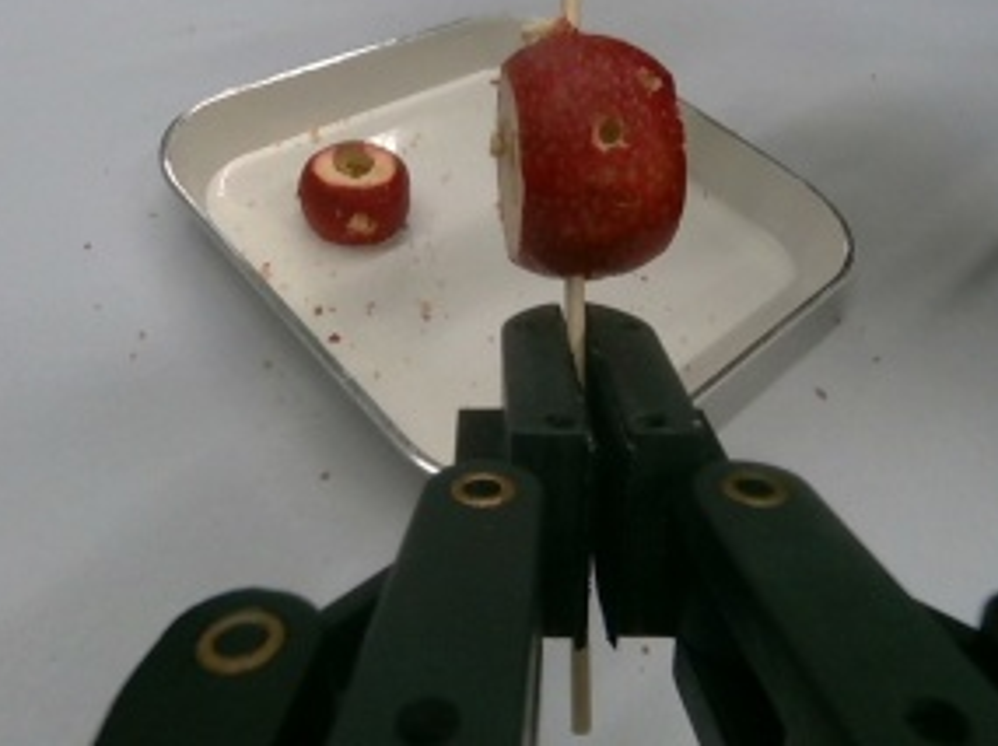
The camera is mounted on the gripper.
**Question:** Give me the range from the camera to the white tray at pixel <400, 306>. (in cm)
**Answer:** 19.1 centimeters

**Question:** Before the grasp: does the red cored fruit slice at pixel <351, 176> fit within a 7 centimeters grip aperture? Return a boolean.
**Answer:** true

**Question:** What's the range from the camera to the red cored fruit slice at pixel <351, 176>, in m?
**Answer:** 0.202 meters

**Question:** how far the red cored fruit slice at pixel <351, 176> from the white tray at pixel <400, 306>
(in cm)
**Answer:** 3.9 centimeters

